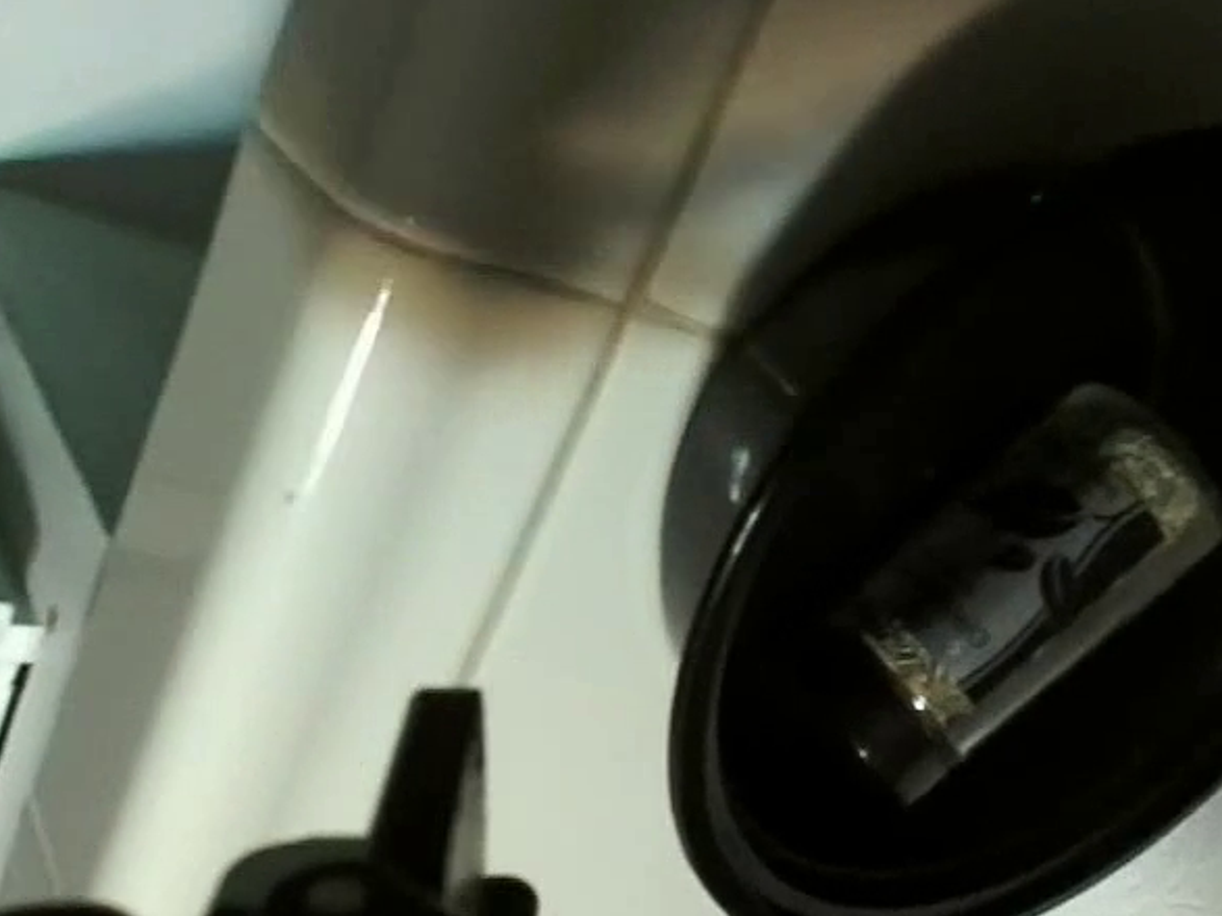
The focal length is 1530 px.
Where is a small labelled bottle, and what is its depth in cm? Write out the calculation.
Pixel: (1079, 529)
Opposite edges: (848, 721), (1179, 439)
Span in pixels = sqrt((1179 - 848)^2 + (721 - 439)^2) = 435 px
Physical span: about 8.9 cm
Distance = focal length * physical span / span in pixels = 1530 * 8.9 / 435 = 31.3 cm
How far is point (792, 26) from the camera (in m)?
0.25
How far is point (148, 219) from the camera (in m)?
0.53
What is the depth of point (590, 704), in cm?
31.4
